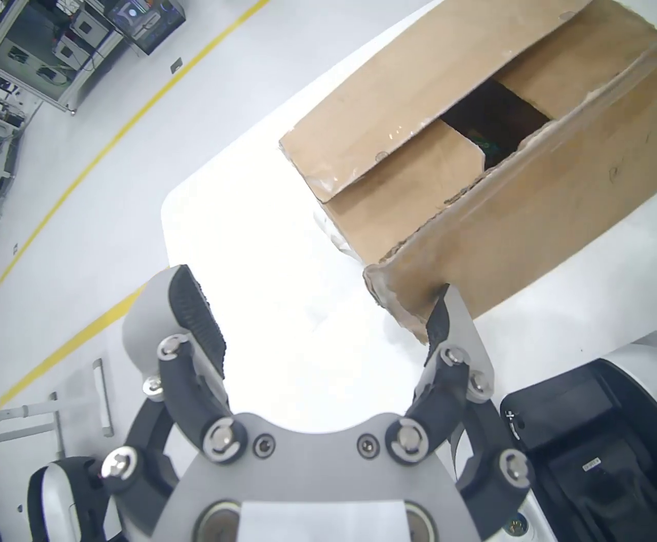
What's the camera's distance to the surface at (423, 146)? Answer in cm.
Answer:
20.2 cm.
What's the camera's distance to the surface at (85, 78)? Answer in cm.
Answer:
219.3 cm.
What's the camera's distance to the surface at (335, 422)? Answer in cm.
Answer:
34.7 cm.
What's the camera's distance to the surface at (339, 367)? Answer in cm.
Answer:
35.9 cm.
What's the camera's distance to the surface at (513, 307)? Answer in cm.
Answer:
29.2 cm.
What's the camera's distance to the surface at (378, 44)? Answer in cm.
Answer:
41.8 cm.
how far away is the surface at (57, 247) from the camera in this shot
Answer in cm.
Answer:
200.8 cm.
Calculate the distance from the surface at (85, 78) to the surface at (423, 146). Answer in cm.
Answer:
366.1 cm.
